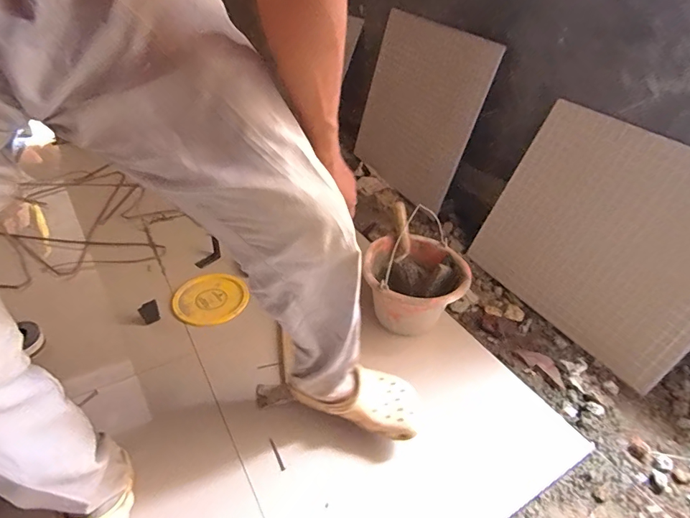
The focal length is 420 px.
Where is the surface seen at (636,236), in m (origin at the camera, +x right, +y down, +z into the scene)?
(0.738, -0.058, 1.065)

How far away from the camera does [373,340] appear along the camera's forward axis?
3.340ft

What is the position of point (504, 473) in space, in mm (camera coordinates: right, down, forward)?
(290, 391, 766)

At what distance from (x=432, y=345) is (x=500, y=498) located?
1.132 feet

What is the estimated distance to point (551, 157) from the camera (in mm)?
1204

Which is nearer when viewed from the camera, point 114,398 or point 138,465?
point 138,465

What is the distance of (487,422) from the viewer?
0.85 metres

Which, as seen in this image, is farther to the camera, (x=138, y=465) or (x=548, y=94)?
(x=548, y=94)

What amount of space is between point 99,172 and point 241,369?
95.6cm

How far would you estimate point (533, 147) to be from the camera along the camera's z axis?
4.069 ft

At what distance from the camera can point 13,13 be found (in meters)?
0.33

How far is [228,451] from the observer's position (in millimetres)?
763

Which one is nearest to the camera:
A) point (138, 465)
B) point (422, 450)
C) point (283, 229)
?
point (283, 229)

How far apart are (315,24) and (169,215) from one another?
1073 millimetres

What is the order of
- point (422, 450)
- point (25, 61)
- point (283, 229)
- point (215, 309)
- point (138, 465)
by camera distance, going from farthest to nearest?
1. point (215, 309)
2. point (422, 450)
3. point (138, 465)
4. point (283, 229)
5. point (25, 61)

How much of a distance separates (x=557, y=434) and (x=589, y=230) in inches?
23.76

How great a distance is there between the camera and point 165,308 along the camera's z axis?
3.349ft

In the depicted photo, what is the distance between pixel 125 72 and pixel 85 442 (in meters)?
0.45

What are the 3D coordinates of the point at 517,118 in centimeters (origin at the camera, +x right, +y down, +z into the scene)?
(51.9, -42.3, 126.5)

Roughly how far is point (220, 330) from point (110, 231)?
51.9cm

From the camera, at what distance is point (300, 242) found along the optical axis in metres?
0.48

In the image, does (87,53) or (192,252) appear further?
(192,252)

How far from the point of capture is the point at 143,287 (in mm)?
1088
